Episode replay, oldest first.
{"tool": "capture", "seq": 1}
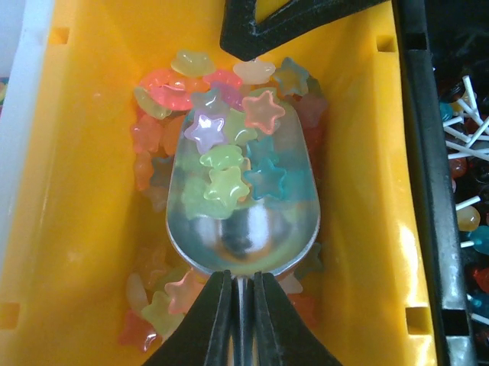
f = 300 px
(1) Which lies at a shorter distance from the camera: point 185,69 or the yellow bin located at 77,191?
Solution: the yellow bin located at 77,191
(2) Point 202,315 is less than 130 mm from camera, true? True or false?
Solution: true
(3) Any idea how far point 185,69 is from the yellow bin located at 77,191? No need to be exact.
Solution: about 76 mm
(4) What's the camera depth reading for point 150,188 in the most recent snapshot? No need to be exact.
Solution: about 155 mm
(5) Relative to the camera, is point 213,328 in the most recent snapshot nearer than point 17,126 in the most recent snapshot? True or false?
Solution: true
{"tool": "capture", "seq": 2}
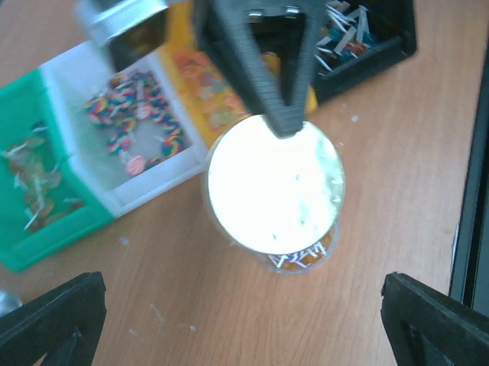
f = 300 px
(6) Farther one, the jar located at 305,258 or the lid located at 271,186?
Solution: the jar
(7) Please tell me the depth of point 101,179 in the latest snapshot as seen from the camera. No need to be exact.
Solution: about 301 mm
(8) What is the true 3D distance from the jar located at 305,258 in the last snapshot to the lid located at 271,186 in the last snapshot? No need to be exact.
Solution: about 129 mm
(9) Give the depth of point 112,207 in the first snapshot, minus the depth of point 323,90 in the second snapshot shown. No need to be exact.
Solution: -168 mm
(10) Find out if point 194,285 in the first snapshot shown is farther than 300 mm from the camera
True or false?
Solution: false
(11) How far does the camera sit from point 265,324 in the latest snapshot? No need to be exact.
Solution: about 283 mm
